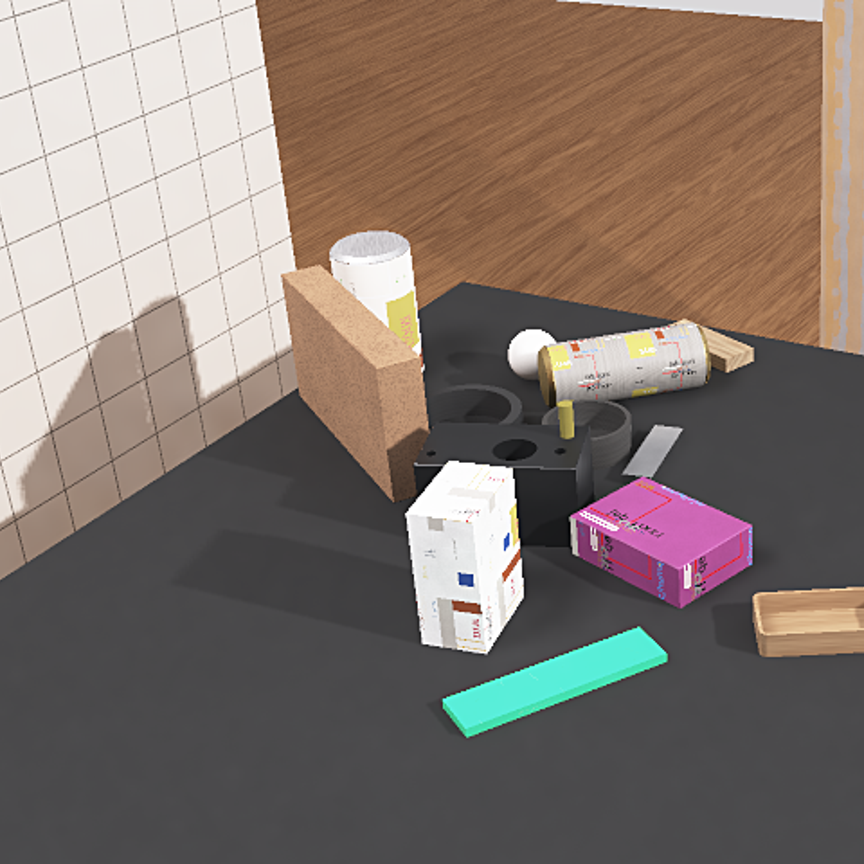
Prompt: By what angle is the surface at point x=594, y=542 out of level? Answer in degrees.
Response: 90 degrees

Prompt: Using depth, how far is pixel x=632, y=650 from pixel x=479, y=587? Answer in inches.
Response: 4.1 inches

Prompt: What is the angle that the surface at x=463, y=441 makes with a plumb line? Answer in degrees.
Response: 90 degrees

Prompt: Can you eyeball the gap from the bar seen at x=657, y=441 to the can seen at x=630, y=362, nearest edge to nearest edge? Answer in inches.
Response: 2.0 inches

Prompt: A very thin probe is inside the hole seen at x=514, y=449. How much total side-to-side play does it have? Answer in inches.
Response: 1.2 inches

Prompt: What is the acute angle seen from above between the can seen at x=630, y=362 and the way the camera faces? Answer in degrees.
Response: 85 degrees

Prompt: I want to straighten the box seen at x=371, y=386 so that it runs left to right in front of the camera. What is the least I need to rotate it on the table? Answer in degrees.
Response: 67 degrees

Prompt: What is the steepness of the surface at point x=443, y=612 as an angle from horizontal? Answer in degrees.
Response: 90 degrees

